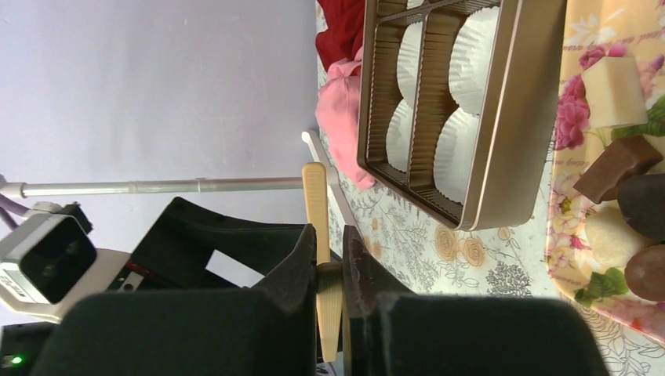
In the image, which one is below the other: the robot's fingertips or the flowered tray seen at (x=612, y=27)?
the robot's fingertips

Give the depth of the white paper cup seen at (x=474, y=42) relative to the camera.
279 millimetres

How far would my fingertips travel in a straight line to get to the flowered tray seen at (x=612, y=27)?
193 millimetres

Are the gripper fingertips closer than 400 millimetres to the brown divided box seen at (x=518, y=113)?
yes

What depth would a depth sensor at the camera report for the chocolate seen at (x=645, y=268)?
165 millimetres

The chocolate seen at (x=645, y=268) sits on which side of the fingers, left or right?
right

